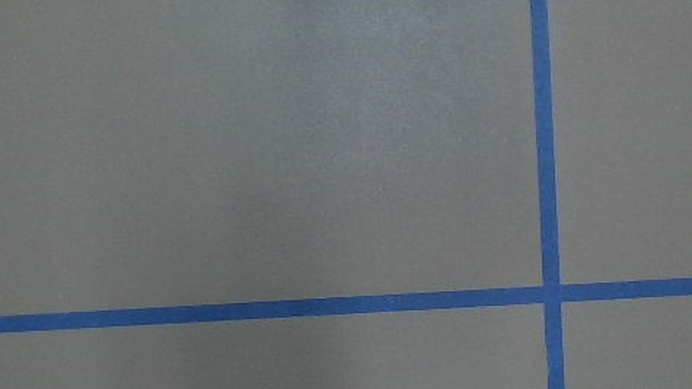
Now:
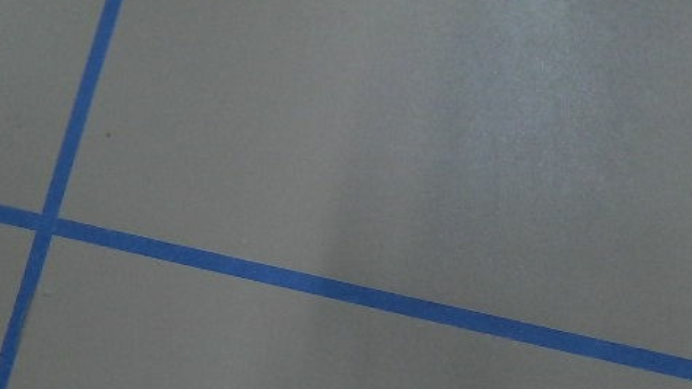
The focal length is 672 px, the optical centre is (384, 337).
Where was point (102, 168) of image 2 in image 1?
out of view
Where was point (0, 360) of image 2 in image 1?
out of view
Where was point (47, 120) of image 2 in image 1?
out of view
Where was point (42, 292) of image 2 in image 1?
out of view
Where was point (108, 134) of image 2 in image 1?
out of view
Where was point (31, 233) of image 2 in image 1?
out of view
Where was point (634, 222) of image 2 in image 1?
[392, 186]
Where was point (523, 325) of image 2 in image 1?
[324, 300]
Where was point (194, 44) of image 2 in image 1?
out of view
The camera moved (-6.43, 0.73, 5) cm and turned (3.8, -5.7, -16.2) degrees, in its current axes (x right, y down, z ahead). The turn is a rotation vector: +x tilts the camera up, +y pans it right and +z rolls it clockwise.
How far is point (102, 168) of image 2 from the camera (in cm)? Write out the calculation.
Match in image 1: out of view, so can't triangulate
Depth ≈ 38.0 cm
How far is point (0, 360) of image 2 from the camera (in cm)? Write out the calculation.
Match in image 1: out of view, so can't triangulate
Depth ≈ 37.5 cm
